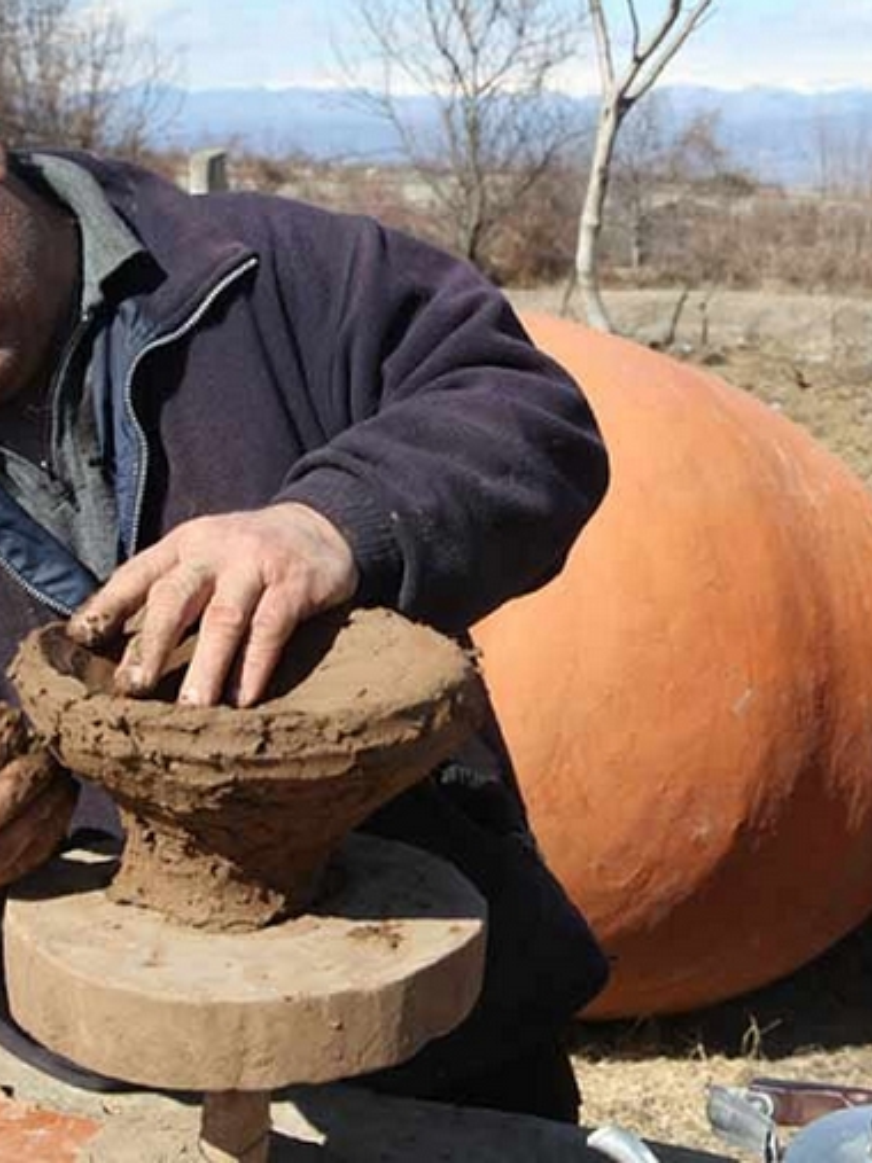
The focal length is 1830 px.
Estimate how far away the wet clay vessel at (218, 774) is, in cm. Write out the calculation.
Endpoints: (23, 712), (486, 691)
True size ≈ 37.1 cm
Size in pixels = sqrt((486 - 23)^2 + (712 - 691)^2) = 463 px
Depth = focal length * true size / size in pixels = 1830 * 37.1 / 463 = 146.6 cm
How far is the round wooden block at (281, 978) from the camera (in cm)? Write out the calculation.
Endpoints: (4, 984), (485, 953)
True size ≈ 38.0 cm
Size in pixels = sqrt((485 - 4)^2 + (984 - 953)^2) = 482 px
Depth = focal length * true size / size in pixels = 1830 * 38.0 / 482 = 144.3 cm
